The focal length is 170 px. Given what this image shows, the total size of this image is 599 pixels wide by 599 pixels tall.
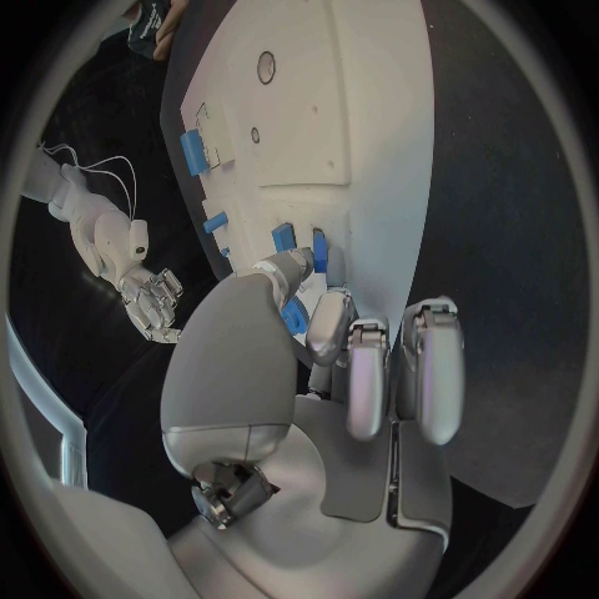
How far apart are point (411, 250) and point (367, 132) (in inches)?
2.58

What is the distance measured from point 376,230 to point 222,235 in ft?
0.98

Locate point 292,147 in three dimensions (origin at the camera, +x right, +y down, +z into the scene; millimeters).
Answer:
(-7, -93, 110)

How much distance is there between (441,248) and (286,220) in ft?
0.44

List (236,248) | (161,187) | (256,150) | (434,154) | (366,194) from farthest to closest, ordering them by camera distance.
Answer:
(161,187), (236,248), (256,150), (366,194), (434,154)

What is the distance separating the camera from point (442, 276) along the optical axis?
0.09m

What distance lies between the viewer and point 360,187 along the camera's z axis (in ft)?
0.33

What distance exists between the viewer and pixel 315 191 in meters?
0.12

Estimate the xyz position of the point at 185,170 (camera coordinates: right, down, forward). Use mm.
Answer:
(-344, -306, 374)

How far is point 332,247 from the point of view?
135mm

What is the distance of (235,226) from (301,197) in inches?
6.43

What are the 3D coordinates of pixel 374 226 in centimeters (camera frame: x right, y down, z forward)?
(5.1, -4.1, 10.7)

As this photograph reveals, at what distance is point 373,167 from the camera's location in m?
0.09

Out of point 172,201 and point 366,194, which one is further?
point 172,201

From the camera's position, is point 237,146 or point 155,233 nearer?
point 237,146

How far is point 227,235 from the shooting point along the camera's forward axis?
0.29 m

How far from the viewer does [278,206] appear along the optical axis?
159mm

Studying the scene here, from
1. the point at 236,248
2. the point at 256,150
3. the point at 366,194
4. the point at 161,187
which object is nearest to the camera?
the point at 366,194

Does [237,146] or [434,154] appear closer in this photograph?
[434,154]

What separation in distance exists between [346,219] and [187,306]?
3.686 ft

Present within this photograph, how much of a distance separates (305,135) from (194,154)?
21.8 cm

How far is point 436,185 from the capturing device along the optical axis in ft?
0.22

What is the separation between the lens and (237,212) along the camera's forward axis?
22.8 centimetres
